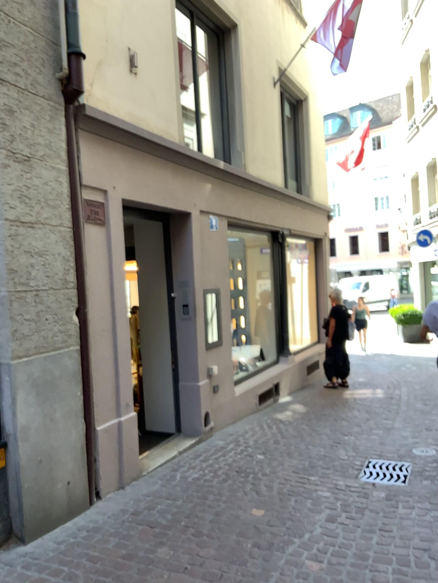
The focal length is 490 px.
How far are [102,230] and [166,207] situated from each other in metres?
1.01

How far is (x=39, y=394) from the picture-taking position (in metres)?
3.07

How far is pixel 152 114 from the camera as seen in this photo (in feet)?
14.8

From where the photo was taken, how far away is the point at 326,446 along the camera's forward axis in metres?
4.84

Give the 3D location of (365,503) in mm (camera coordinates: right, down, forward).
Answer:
(1025, 1510, 3477)

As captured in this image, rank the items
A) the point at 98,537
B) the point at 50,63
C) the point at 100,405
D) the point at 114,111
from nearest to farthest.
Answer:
the point at 98,537 < the point at 50,63 < the point at 100,405 < the point at 114,111

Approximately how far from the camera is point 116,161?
3.95 m

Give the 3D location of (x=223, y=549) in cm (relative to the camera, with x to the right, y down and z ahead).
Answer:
(2, 150, 285)

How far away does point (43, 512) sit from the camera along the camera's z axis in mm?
3064

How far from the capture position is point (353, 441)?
4.98 metres

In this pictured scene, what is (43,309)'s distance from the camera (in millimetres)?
3133

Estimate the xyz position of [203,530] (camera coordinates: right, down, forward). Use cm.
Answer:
(-11, 151, 308)

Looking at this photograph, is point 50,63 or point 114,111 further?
point 114,111

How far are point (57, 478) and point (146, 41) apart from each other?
12.1ft

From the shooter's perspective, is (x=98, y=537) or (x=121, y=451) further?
(x=121, y=451)

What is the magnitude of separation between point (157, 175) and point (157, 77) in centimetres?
95

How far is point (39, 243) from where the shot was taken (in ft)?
10.2

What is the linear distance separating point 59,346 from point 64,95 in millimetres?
1712

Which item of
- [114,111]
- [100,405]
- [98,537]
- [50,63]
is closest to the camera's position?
[98,537]

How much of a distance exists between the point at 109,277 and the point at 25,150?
1.12 meters

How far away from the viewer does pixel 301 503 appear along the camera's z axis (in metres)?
3.49

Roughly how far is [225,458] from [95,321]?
1.86 metres
